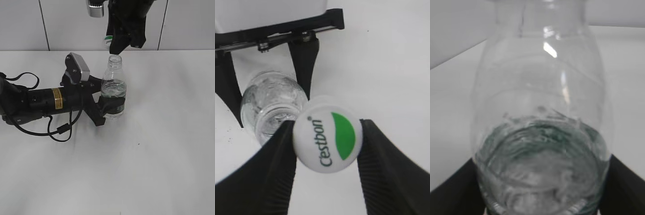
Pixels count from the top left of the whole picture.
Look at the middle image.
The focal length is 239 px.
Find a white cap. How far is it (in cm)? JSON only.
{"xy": [327, 141], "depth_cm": 10.3}
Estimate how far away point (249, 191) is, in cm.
6.5
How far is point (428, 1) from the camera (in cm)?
37.1
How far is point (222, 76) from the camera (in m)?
0.201
